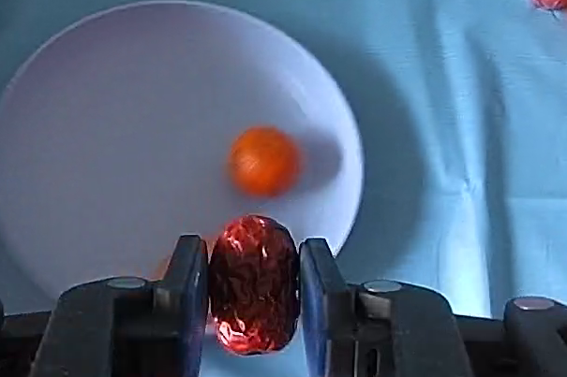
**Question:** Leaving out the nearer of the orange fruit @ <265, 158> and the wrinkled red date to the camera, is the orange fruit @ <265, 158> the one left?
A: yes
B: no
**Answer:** A

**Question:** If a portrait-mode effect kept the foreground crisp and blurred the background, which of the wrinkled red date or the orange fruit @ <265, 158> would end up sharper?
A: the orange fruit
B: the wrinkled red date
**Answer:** B

